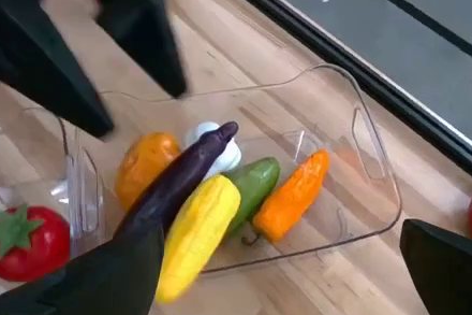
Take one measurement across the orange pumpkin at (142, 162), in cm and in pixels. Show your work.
True span ≈ 7.6 cm
Edge pixels: (116, 192), (169, 134)
Apparent span = sqrt((169 - 116)^2 + (192 - 134)^2) = 79 px
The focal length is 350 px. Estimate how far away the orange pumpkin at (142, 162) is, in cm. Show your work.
Depth = focal length * true span / apparent span = 350 * 7.6 / 79 = 33.7 cm
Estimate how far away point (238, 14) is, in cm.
49.8
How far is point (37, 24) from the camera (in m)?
0.129
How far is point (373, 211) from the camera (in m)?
0.390
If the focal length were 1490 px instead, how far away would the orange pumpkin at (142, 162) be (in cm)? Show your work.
Depth = focal length * true span / apparent span = 1490 * 7.6 / 79 = 143.3 cm
